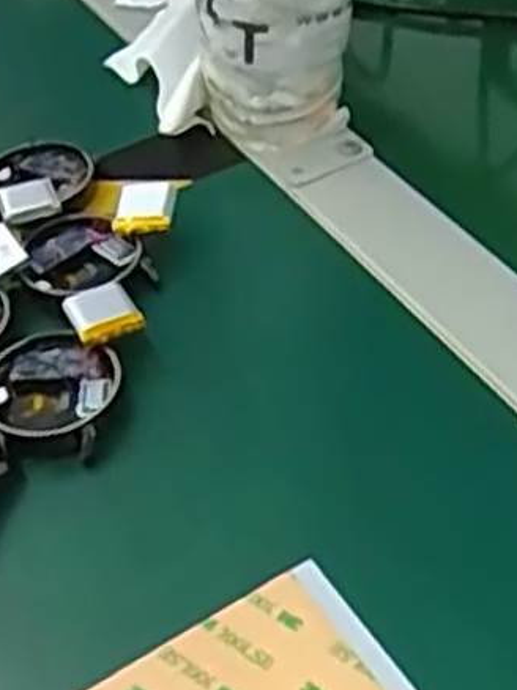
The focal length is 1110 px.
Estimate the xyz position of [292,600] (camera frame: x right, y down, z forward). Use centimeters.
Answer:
(0.9, 6.8, 30.3)

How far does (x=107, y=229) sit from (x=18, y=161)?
0.202 ft

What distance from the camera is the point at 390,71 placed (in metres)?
0.642

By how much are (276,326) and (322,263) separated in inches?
1.18

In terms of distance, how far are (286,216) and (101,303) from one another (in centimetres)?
8.6

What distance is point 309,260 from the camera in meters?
0.426

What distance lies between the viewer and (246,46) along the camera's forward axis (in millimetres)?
412

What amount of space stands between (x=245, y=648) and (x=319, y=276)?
170 millimetres

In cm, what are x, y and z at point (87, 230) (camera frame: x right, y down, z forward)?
(-6.3, -4.2, 41.0)

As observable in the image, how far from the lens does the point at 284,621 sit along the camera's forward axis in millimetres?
300

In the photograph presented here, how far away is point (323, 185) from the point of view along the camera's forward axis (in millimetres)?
436

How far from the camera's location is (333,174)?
0.437m

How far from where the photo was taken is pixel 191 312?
0.410 metres

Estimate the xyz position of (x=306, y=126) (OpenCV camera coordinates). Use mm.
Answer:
(19, -89, 447)

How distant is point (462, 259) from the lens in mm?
390

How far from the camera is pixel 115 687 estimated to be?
0.290 meters

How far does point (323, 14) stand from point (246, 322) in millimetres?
119

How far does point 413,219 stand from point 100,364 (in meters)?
0.130
